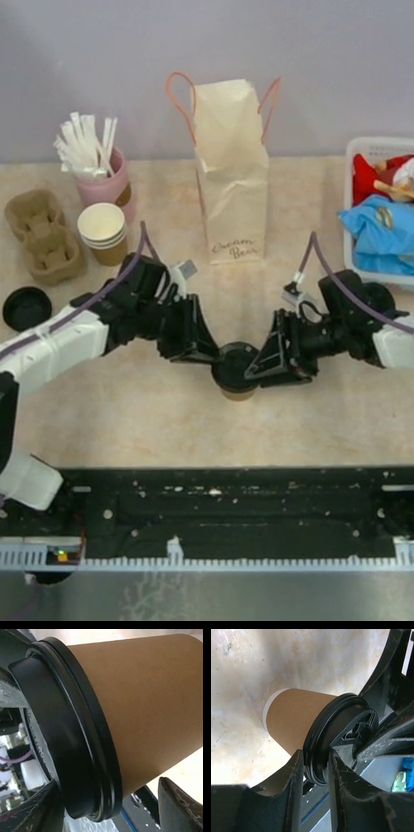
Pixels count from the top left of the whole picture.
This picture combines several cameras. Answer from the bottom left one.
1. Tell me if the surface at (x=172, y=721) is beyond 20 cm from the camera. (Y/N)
N.
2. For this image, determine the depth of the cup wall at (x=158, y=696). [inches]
Roughly 5 in.
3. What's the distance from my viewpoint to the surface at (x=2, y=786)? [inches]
Roughly 121 in.
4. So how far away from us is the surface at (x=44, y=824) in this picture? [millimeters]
Roughly 97 mm.
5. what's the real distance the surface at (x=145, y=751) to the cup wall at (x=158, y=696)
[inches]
Roughly 1 in.
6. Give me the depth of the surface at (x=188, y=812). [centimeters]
Roughly 9 cm.
